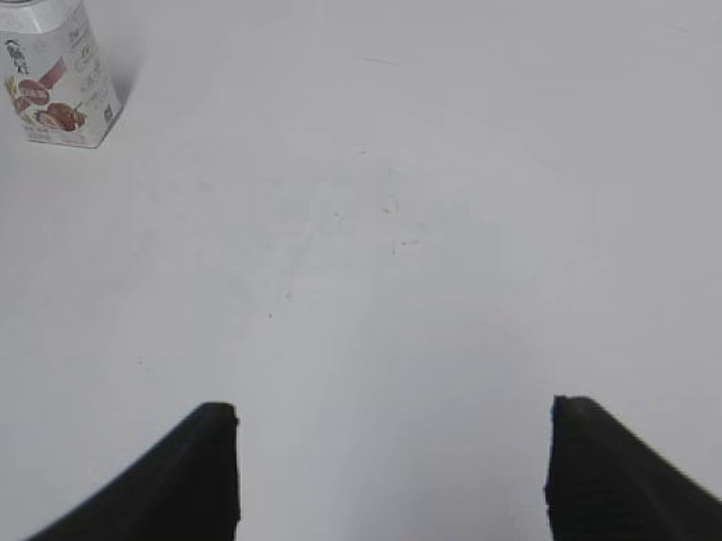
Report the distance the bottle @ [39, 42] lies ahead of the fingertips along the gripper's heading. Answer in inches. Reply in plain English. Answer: Counting only the direction the gripper points, the bottle @ [39, 42] is ahead of the jaw tips by 14.0 in.
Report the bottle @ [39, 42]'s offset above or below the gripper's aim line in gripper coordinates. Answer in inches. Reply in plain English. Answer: The TCP, moving up or down in the gripper's own frame to center on the bottle @ [39, 42], needs to go 1.9 in up.
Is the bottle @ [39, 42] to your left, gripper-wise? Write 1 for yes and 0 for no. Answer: 1
